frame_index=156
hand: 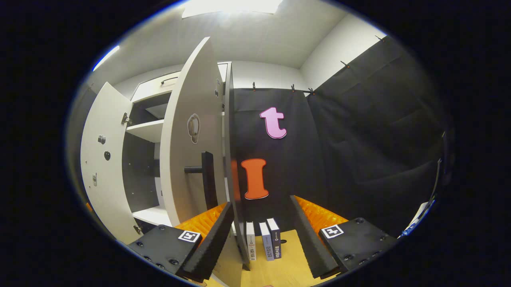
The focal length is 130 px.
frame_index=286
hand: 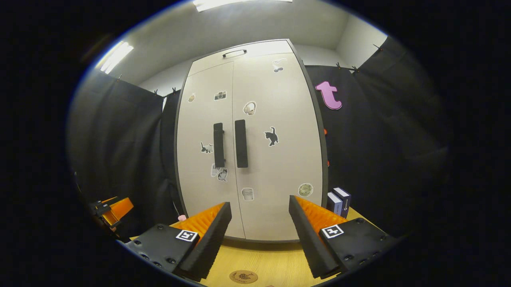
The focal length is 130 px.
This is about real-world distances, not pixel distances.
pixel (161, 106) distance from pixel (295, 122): 132.5 cm
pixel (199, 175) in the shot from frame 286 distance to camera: 41.6 cm
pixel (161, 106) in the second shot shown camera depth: 98.6 cm
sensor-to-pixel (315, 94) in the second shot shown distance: 35.5 cm
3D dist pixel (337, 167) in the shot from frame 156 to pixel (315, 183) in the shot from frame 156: 20.7 cm
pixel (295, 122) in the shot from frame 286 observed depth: 36.0 cm
